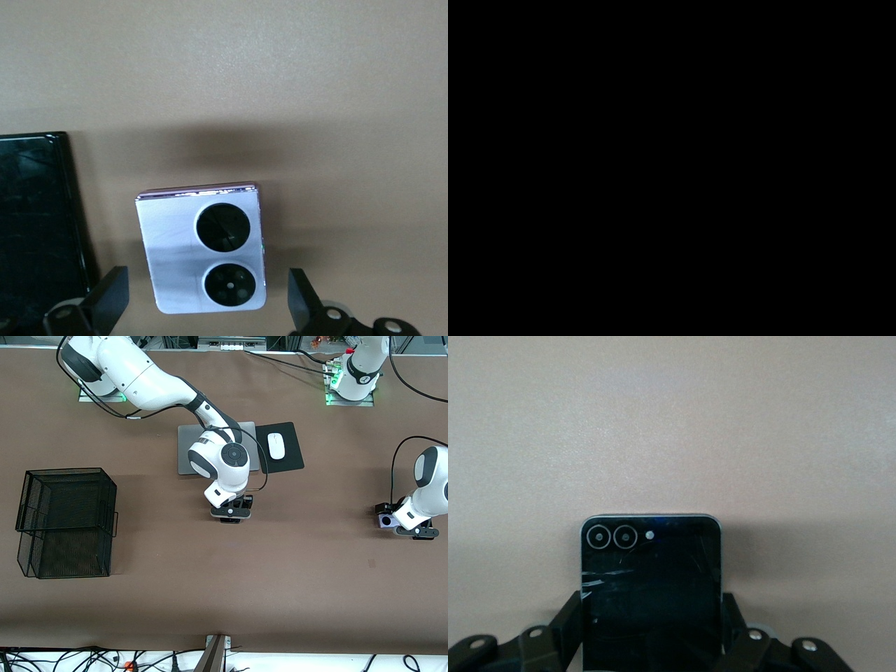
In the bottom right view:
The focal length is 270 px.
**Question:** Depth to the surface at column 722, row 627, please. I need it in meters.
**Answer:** 0.141 m

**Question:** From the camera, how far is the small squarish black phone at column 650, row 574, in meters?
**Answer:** 0.141 m

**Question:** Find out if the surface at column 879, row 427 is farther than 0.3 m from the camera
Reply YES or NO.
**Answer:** NO

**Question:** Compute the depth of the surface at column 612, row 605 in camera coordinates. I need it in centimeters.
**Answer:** 14.0 cm

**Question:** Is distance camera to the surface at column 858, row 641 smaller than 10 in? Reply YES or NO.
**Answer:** YES

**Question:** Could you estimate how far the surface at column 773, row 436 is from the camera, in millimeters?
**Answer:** 150 mm

